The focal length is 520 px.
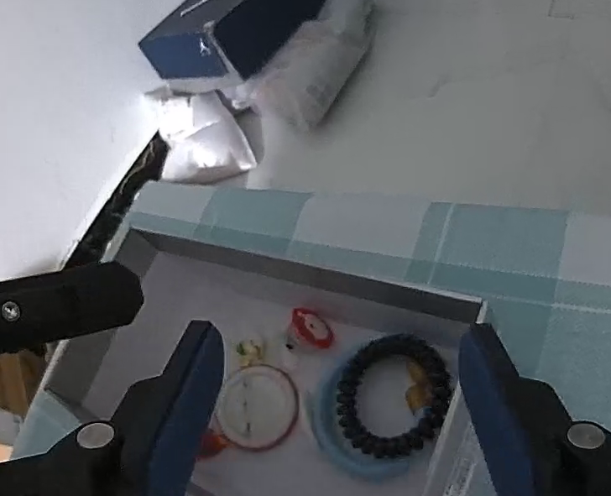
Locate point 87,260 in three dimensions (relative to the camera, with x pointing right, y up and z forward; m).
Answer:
(-0.454, -0.033, 1.014)

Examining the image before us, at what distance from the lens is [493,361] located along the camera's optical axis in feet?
0.32

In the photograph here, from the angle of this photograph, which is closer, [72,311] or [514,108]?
[72,311]

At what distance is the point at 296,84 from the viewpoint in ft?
3.00

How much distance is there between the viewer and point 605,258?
0.20 meters

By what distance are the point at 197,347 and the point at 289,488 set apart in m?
0.14

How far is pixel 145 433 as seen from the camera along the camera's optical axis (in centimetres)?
8.2

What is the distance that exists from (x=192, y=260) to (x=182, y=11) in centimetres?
92.3

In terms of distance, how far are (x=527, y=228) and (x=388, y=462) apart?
0.399 feet

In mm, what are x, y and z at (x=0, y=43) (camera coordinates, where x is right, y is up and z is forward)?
(-580, 363, 791)

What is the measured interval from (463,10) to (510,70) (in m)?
0.24

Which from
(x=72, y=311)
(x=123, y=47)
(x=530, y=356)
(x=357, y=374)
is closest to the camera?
(x=72, y=311)

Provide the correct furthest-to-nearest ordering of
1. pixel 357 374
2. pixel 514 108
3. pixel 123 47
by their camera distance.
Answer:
pixel 123 47 → pixel 514 108 → pixel 357 374

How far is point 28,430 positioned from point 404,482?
255 mm

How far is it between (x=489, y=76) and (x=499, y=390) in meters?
0.90

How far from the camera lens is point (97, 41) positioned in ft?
3.10

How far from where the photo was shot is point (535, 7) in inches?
36.01

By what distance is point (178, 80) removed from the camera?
1023 millimetres

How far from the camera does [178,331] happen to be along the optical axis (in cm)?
28.5

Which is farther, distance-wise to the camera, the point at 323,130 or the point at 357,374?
the point at 323,130

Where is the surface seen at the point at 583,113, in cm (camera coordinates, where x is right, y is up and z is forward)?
(45.5, 21.3, 73.9)

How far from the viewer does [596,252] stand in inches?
7.97

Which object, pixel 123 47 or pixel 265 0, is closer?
pixel 265 0
